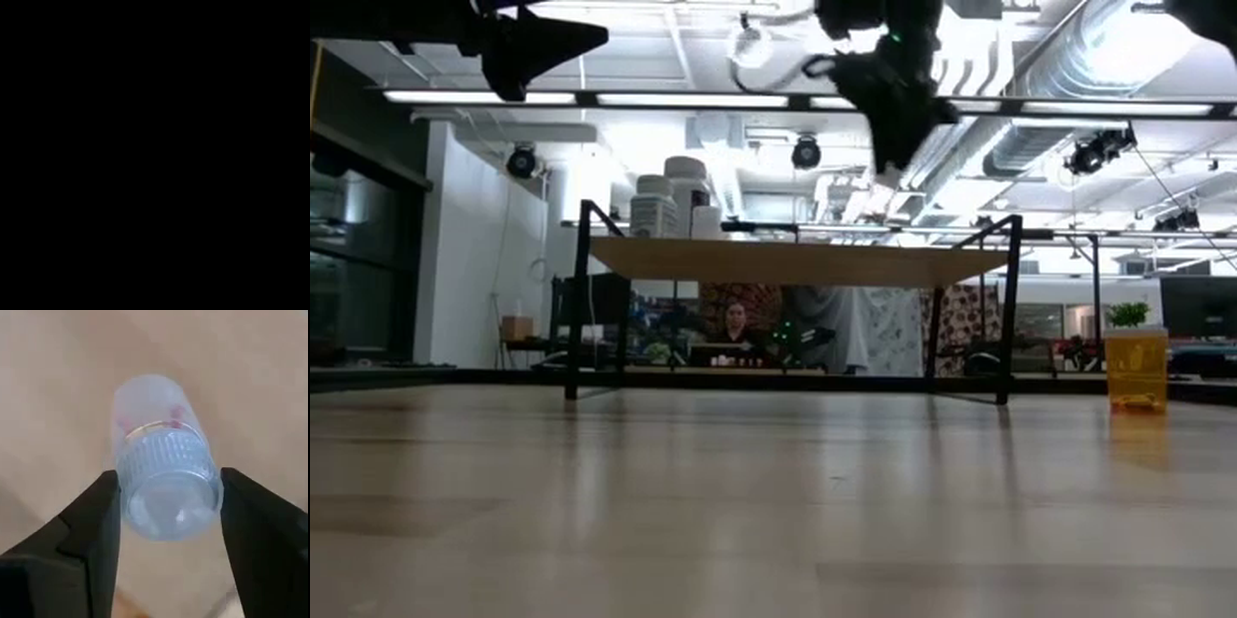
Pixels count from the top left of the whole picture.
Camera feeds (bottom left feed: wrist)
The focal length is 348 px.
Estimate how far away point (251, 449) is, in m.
0.205
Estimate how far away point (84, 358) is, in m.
0.186
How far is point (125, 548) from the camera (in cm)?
21.1
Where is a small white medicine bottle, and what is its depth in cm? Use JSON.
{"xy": [155, 435], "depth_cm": 10.5}
